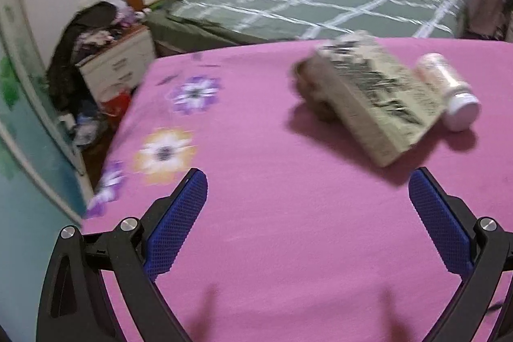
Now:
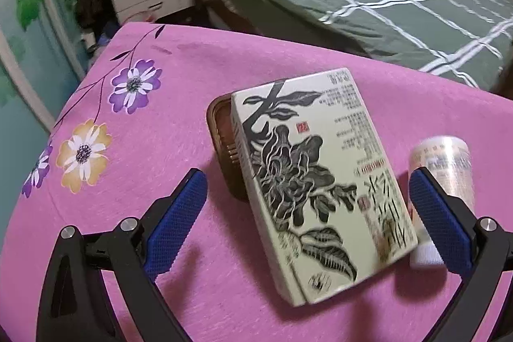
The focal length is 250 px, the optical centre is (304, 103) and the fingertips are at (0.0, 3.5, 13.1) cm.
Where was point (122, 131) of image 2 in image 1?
[204, 124]
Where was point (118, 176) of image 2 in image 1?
[215, 152]
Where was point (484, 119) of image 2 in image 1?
[450, 51]
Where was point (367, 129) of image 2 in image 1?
[389, 53]
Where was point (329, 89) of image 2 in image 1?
[362, 39]
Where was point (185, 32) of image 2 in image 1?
[222, 51]
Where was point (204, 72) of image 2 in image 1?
[259, 70]
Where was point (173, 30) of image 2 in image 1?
[209, 52]
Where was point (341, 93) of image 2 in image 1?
[368, 40]
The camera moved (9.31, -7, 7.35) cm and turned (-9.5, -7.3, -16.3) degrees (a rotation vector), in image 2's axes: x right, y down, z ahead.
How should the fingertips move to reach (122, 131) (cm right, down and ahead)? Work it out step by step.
Match in image 1: (204, 124)
Lens distortion: too large to triangulate
Depth ≈ 17.8 cm
Right of the camera ≈ -16.1 cm
Down from the camera ≈ 2.5 cm
Offset = (right, down, depth) - fingertips = (-16.1, 2.5, 17.8) - (0.0, 3.5, 13.1) = (-16.1, -1.0, 4.7) cm
If I closed now, would that point be between the fingertips? no
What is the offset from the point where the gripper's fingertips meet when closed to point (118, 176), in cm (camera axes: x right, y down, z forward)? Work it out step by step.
Match in image 1: (215, 152)
Lens distortion: too large to triangulate
Depth ≈ 15.2 cm
Right of the camera ≈ -14.9 cm
Down from the camera ≈ 5.8 cm
Offset = (right, down, depth) - fingertips = (-14.9, 5.8, 15.2) - (0.0, 3.5, 13.1) = (-14.9, 2.3, 2.1) cm
If I closed now, would that point be between the fingertips? no
